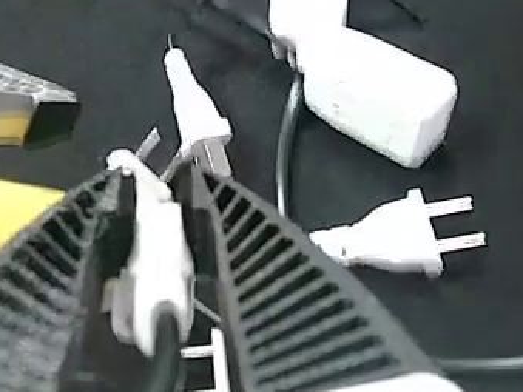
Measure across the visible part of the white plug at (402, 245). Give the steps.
Real size ≈ 2.2 cm
Edges: (385, 204), (413, 271)
Size in the image = √((413 − 385)² + (271 − 204)²) = 73 px
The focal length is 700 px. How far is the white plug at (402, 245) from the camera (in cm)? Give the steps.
Depth = focal length × real size / size in the image = 700 × 2.2 / 73 = 21.1 cm
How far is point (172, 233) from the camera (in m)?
0.125
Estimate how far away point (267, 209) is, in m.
0.118
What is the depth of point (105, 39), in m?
0.309
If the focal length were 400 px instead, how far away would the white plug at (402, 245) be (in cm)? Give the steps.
Depth = focal length × real size / size in the image = 400 × 2.2 / 73 = 12.1 cm
